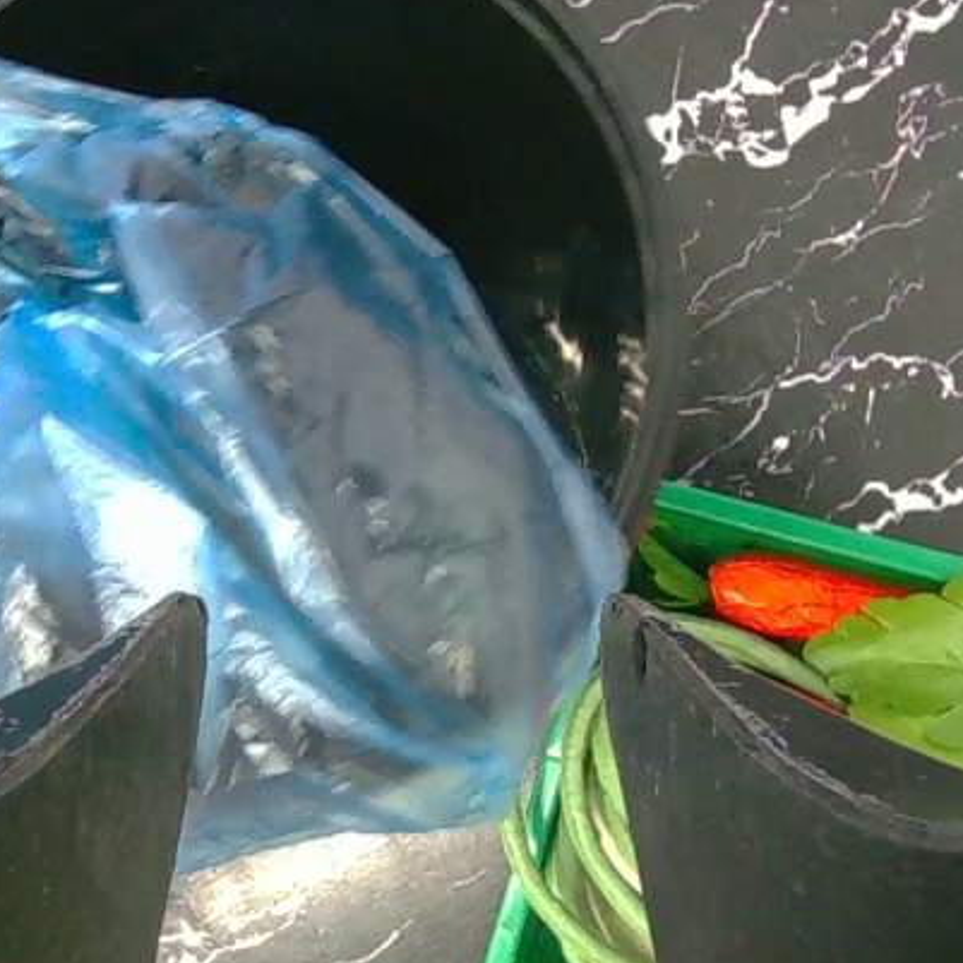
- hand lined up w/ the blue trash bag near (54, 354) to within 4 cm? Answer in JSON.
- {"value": false}
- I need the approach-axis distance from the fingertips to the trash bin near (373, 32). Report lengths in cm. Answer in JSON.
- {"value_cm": 18.5}
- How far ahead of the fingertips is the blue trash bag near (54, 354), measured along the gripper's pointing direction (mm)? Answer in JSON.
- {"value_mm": 82}
